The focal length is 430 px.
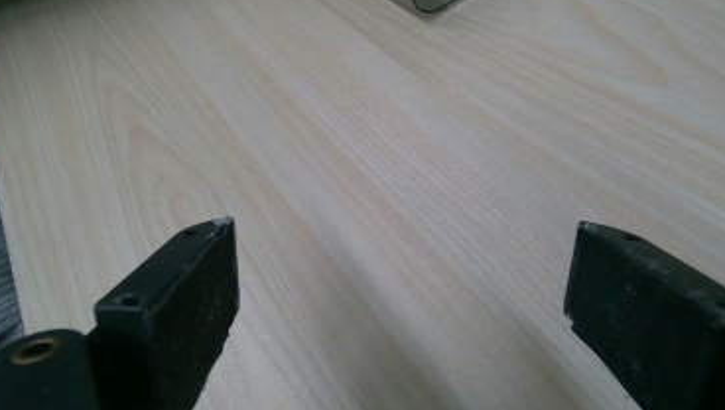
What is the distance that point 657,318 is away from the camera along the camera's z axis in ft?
0.230

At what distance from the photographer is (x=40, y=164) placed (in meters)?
0.206

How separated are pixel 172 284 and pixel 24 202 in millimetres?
180

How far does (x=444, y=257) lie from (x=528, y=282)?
27mm

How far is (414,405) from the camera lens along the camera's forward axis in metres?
0.120

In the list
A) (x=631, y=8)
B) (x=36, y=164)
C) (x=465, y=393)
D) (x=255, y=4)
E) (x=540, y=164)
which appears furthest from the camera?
(x=255, y=4)

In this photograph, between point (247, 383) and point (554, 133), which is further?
point (554, 133)

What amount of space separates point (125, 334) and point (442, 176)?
0.117 m

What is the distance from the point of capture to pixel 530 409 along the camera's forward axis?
4.48 inches

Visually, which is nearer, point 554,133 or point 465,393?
point 465,393

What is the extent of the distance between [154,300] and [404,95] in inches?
5.44

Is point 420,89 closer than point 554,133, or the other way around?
point 554,133

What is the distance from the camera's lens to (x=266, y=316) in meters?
0.142

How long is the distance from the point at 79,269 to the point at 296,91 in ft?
0.380

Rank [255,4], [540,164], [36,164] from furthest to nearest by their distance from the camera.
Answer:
[255,4] > [36,164] > [540,164]

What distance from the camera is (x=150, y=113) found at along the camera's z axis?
0.207 meters

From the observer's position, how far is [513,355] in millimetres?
121

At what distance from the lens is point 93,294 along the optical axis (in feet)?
0.530

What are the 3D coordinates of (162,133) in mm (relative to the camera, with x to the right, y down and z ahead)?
(-93, -33, 198)

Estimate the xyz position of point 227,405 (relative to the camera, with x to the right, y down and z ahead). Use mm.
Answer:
(-42, 62, 131)

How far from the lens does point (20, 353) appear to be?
5.9 cm

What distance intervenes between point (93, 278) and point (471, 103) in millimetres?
163

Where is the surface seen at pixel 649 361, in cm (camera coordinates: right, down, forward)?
(4.9, 2.7, 7.2)
